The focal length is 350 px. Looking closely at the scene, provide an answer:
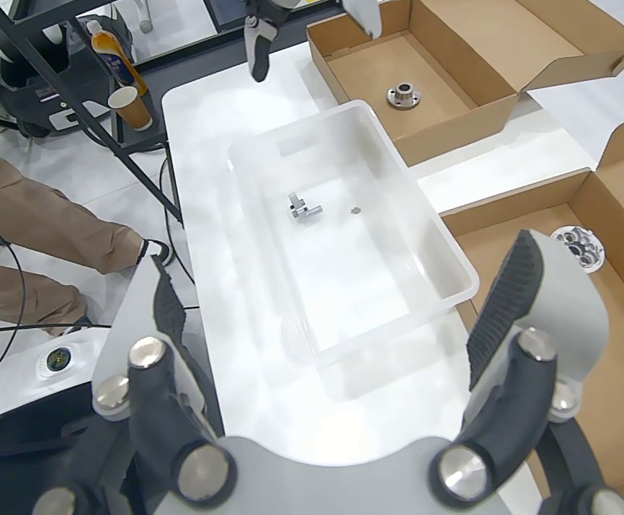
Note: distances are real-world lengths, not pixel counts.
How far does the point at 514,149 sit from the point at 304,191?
322 mm

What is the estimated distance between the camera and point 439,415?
1.215ft

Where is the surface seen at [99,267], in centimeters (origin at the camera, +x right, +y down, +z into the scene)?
(-64.9, 3.0, 112.9)

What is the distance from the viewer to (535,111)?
1.619 feet

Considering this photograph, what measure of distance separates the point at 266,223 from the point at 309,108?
0.221 metres

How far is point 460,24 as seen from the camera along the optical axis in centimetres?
52.4

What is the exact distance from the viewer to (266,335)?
1.417ft

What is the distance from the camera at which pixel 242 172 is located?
1.548 ft

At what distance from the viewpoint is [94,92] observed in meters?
1.205

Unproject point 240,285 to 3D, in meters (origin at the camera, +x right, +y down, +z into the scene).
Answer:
(-0.092, 0.037, 0.462)

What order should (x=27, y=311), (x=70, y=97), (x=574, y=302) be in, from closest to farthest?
(x=574, y=302) → (x=70, y=97) → (x=27, y=311)

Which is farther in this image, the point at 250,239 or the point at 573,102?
the point at 573,102

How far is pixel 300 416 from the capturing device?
39.4 centimetres

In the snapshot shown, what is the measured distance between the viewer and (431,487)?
0.058 metres

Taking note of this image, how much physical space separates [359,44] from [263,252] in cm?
45.8

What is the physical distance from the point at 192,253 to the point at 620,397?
1.751ft

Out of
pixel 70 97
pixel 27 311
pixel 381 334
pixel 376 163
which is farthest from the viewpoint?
pixel 27 311

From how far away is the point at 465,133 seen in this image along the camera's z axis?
471 millimetres

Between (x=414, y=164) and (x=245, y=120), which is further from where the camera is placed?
(x=245, y=120)

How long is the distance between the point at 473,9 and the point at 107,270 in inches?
47.79

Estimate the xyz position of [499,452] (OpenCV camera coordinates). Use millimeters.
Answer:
(33, 35, 62)

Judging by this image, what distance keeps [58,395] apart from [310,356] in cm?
61.3

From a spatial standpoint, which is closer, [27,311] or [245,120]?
[245,120]
